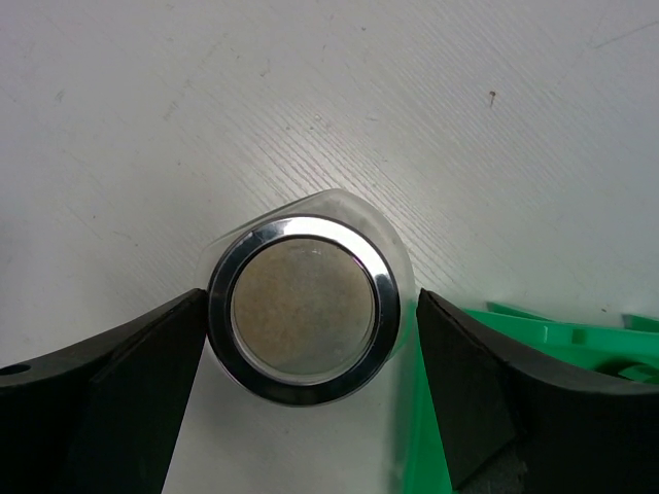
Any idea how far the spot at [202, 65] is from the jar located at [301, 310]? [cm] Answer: Around 17.5 centimeters
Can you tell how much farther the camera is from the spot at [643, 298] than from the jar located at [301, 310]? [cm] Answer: Around 11.3 centimeters
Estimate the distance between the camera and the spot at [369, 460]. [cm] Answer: Around 24.6 centimeters
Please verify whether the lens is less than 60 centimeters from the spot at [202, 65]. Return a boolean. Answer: True
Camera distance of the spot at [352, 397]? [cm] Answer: Around 24.5 centimeters
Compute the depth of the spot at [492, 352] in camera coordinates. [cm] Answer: Around 8.7 centimeters
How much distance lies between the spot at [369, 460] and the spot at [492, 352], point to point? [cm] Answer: Around 19.1 centimeters
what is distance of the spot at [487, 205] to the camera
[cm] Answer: Around 24.8 centimeters
